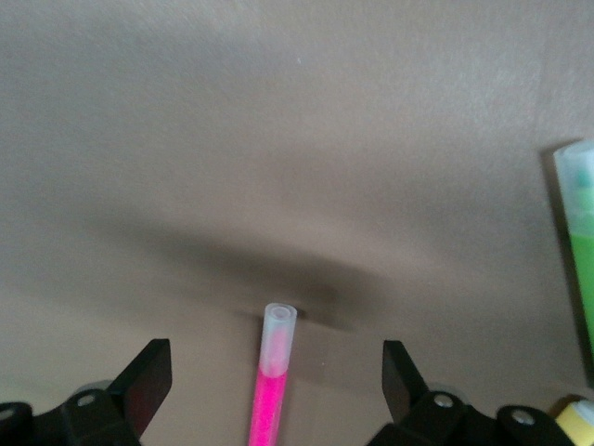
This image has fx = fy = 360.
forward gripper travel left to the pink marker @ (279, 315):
1.5 centimeters
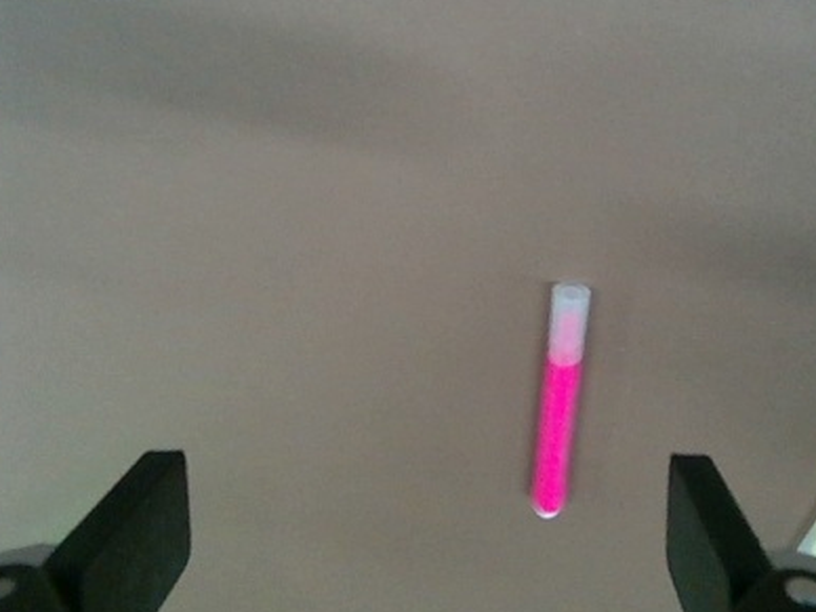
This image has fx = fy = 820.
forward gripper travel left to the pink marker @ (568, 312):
19.2 centimeters
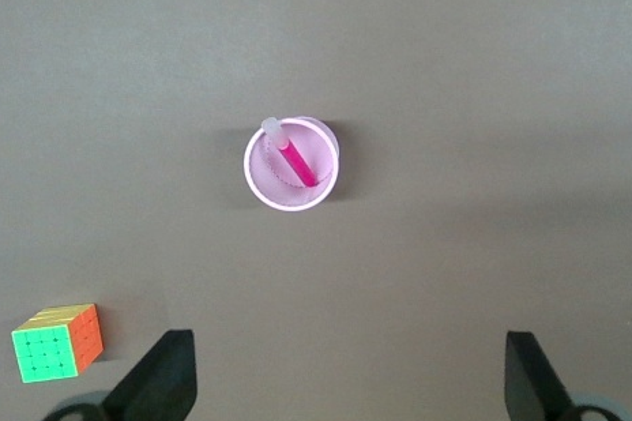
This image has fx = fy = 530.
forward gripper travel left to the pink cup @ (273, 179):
41.4 centimeters
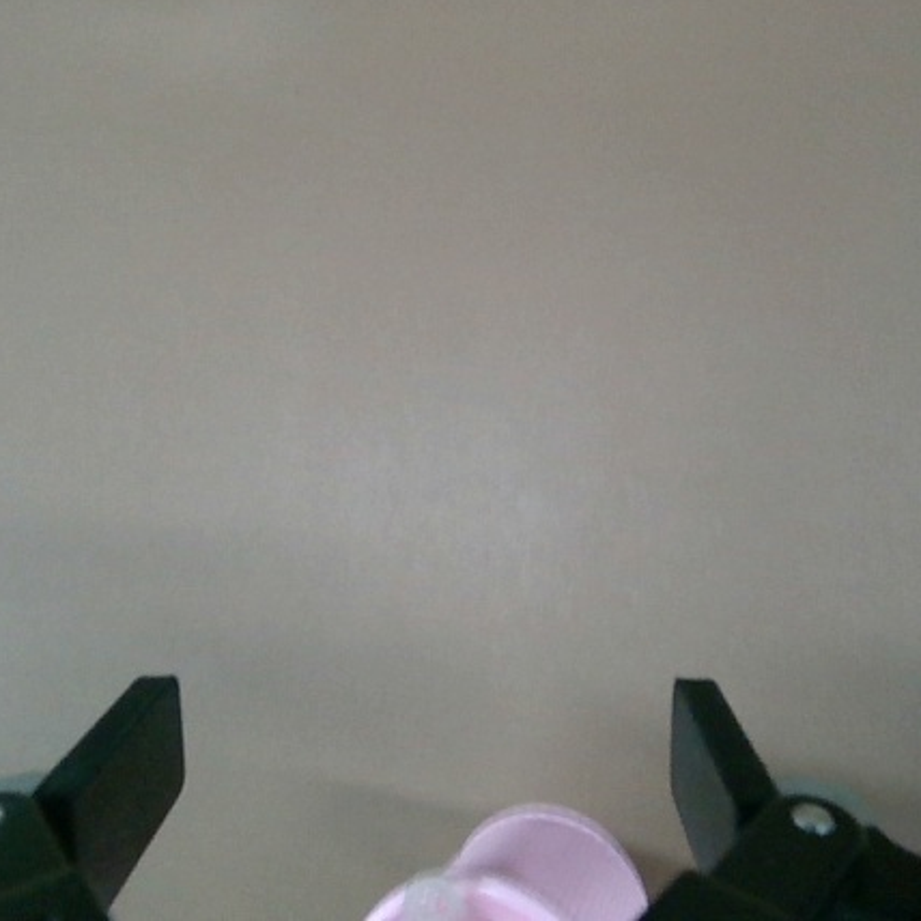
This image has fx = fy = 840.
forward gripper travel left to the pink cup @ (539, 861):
10.7 centimeters
